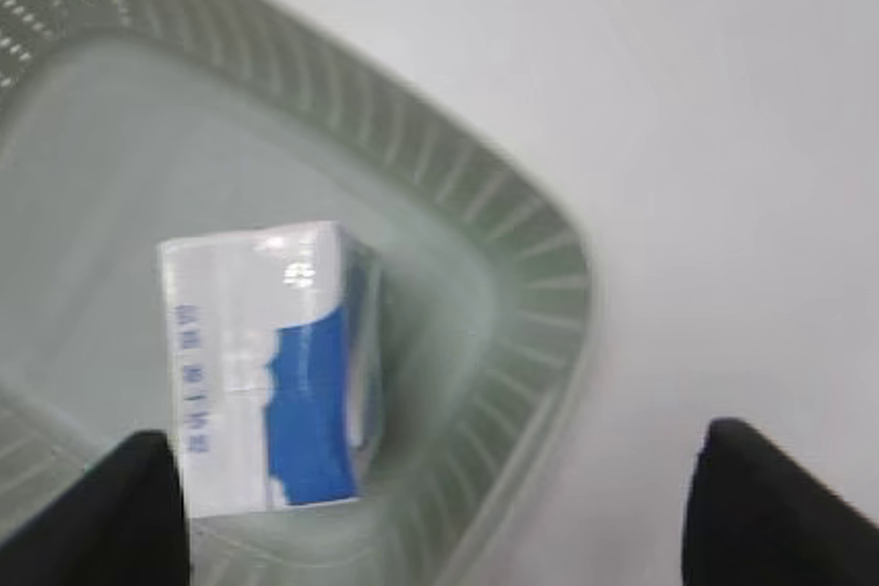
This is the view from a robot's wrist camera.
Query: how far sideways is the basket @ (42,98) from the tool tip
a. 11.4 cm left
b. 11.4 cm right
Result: a
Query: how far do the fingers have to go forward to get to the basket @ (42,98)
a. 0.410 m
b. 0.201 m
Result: b
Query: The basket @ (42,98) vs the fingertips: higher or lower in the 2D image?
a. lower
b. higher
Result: b
